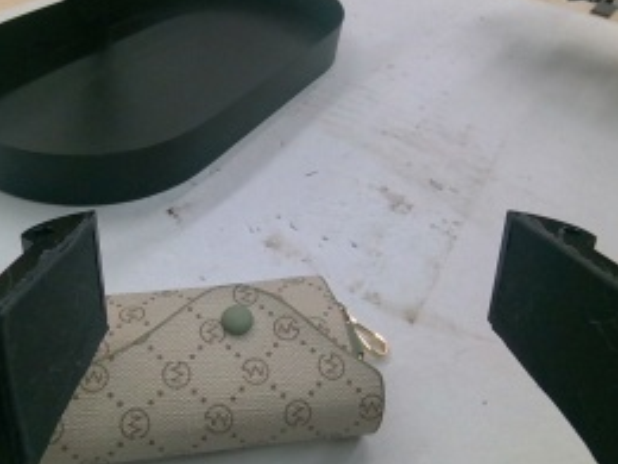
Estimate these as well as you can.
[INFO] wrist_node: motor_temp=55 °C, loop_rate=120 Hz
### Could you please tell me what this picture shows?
It shows a beige patterned wallet or case and a dark tray on a scuffed white surface, seen between two black gripper fingers.

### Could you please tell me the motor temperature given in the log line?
55 °C

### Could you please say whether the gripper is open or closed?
The gripper is open.

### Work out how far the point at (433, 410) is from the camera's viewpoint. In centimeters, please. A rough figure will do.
20

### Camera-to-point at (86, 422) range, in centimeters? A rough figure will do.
14

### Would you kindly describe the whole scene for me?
A white surface with dark scuffs and smudges fills most of the view, with a dark, round-ended tray at the upper left. Near the bottom lies a beige case with a repeating circular pattern, a green snap button and a gold-coloured clasp. Black gripper fingers reach in from the left and right edges.

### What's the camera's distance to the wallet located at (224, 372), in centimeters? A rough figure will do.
16

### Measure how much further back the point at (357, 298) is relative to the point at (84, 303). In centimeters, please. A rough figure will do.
14

